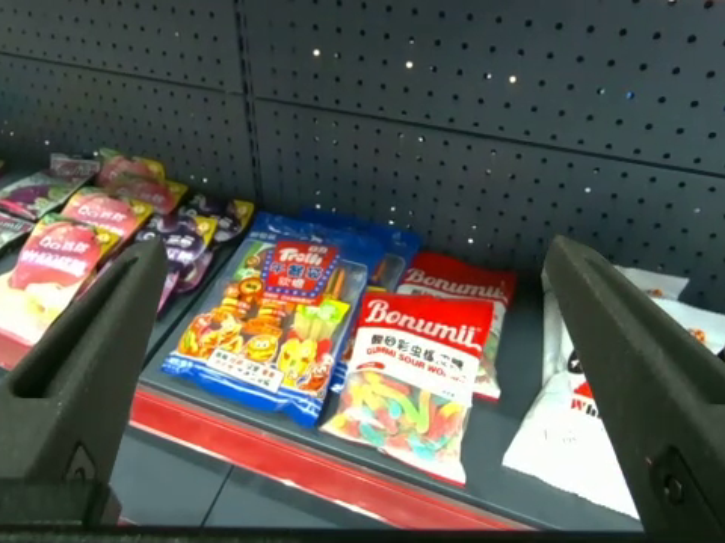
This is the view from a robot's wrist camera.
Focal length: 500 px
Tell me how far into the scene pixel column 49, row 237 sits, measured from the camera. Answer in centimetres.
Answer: 58.1
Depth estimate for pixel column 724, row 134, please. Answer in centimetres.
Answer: 47.3
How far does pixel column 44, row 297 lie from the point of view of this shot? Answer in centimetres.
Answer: 52.5
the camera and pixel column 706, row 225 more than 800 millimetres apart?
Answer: No.
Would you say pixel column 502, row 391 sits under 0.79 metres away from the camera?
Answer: Yes.
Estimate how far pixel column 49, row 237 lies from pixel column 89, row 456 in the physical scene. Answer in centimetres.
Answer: 61.2
